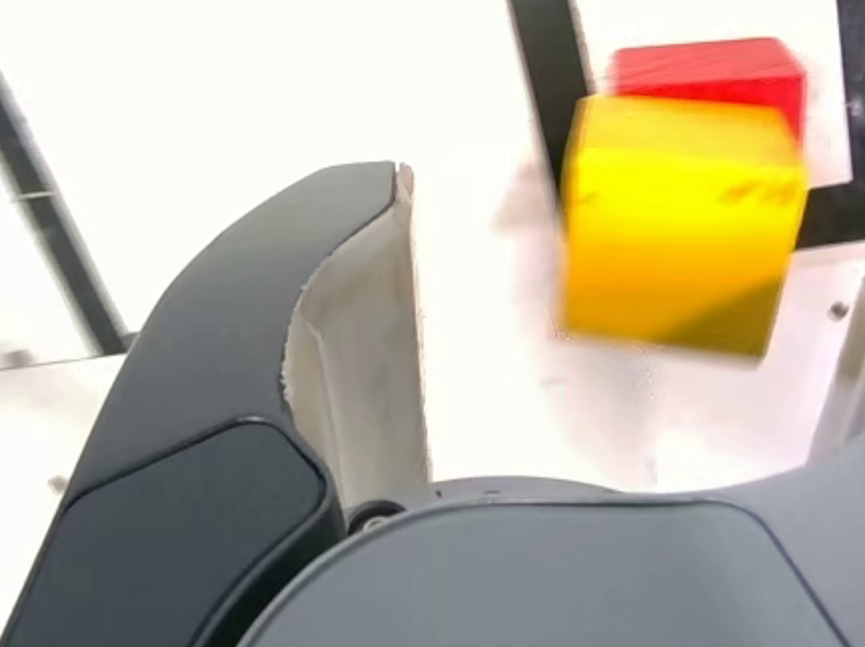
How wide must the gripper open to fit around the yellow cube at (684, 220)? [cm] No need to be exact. Close to 4 cm.
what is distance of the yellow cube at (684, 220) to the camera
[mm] It's 141 mm away.
